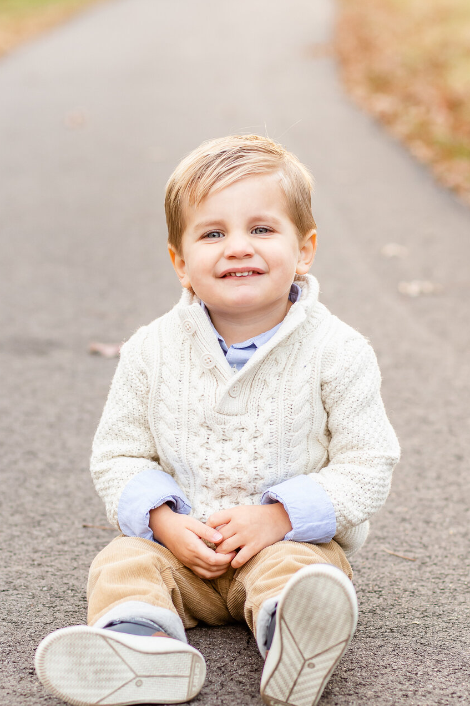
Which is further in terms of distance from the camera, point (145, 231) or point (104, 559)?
point (145, 231)

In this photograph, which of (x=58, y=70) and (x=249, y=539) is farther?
(x=58, y=70)

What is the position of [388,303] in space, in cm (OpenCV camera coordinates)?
(81, -26, 497)

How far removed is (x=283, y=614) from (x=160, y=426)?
2.00 feet

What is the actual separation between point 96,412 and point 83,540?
97 cm

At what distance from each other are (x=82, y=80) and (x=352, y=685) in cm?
1126

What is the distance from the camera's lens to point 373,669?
2165 mm

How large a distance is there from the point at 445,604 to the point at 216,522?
27.7 inches

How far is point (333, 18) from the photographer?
17.6 meters

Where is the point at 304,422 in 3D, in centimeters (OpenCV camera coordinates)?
(16, 17, 224)

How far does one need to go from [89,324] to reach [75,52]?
36.0 feet

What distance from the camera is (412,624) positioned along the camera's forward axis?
93.2 inches

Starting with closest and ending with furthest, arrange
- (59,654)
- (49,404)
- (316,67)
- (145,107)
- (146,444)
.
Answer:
(59,654), (146,444), (49,404), (145,107), (316,67)

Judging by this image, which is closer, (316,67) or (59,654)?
(59,654)

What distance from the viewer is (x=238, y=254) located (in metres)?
2.16

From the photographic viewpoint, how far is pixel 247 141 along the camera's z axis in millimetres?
2259

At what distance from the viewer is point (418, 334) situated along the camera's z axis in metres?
4.56

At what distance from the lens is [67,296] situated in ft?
16.5

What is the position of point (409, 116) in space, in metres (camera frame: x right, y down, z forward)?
(1.81, -2.44, 9.65)

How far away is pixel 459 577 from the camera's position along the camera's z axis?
2.61m

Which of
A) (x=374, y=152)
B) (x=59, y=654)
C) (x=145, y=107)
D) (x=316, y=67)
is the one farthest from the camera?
(x=316, y=67)

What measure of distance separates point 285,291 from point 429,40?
37.2 ft

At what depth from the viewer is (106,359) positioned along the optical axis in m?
4.22
